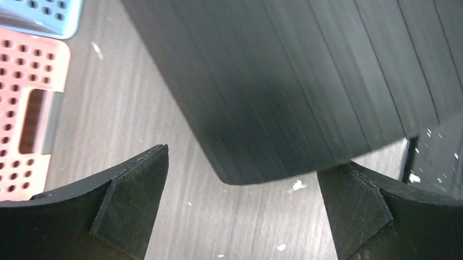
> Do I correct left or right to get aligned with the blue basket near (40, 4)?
Left, as far as I can tell.
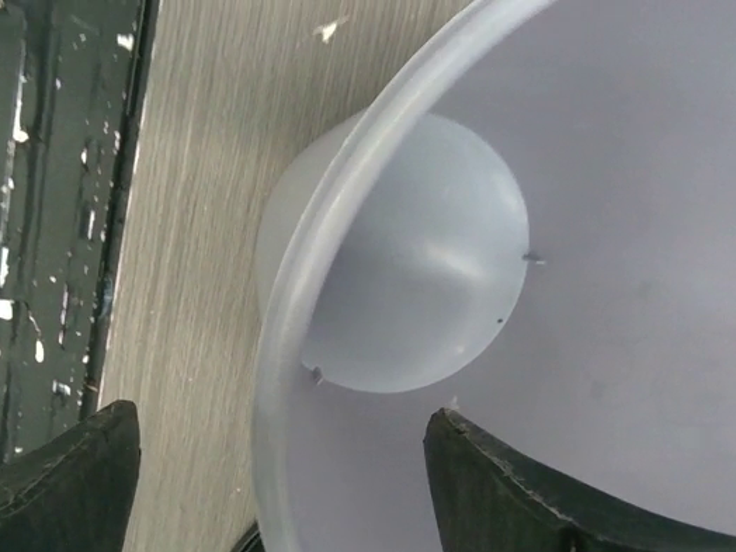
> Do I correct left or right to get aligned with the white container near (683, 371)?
Right, as far as I can tell.
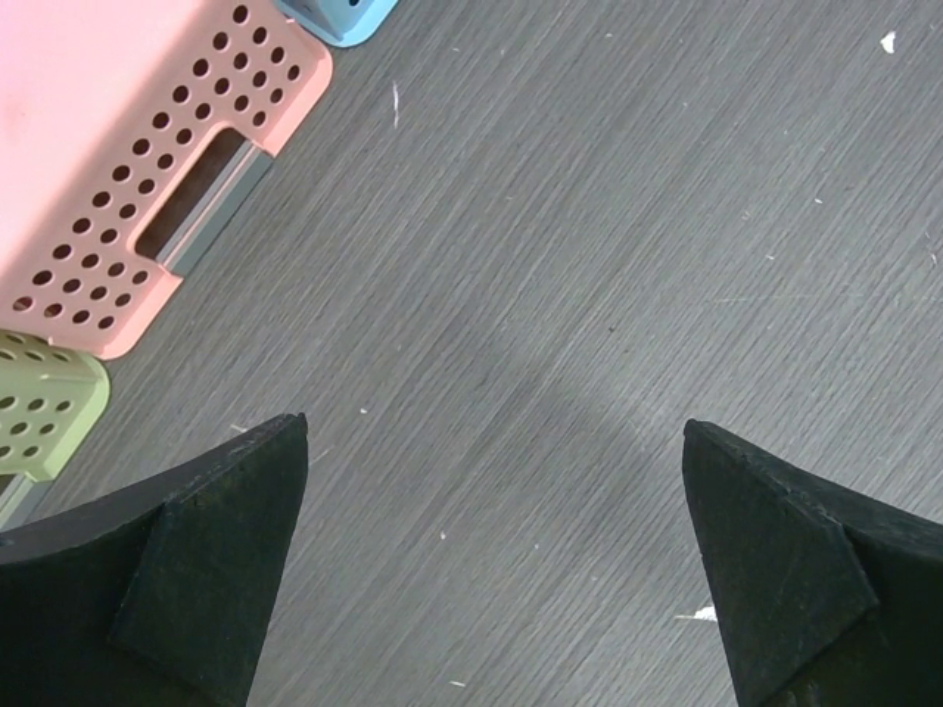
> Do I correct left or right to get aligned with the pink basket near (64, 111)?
Left, as far as I can tell.
